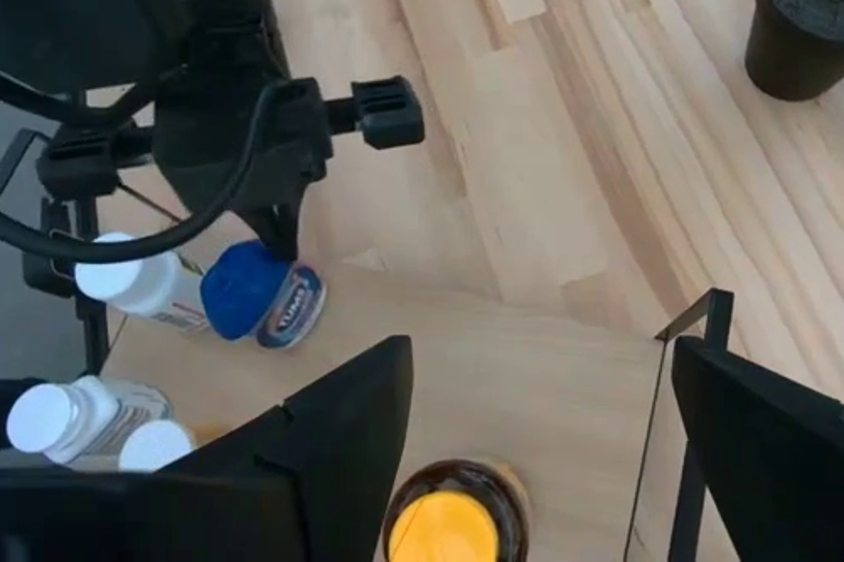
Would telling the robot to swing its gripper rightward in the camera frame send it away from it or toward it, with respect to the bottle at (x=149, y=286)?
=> Away from it.
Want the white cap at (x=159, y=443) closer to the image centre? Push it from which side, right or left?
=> Left.
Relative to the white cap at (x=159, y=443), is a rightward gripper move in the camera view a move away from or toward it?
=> Away from.
